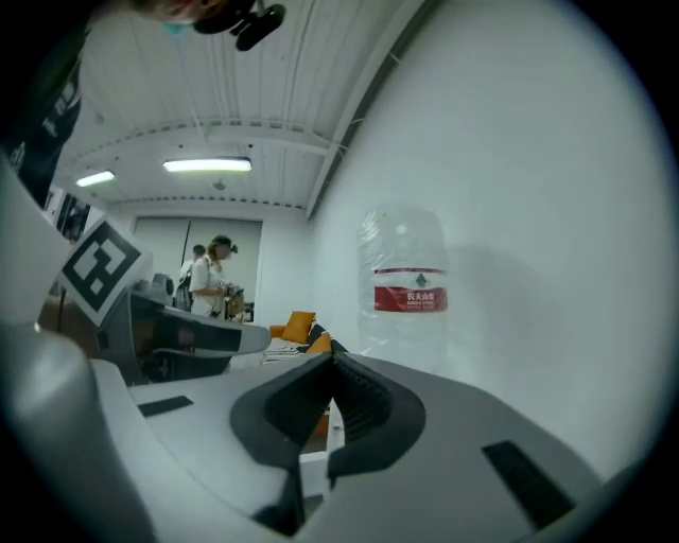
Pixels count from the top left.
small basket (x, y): Not in view.
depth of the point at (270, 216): 3.1 metres.
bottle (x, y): (408, 292)
